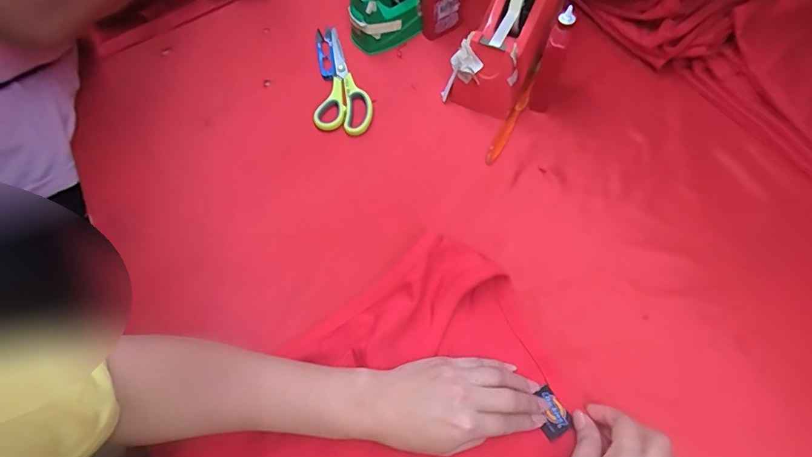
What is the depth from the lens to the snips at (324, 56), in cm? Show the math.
Opposite edges: (319, 29), (325, 80)
Physical span parallel to the image plane: about 7.0 cm
Apparent span = sqrt((325 - 319)^2 + (80 - 29)^2) = 51 px
Focal length: about 430 px
Depth = focal length * physical span / apparent span = 430 * 7.0 / 51 = 59.0 cm
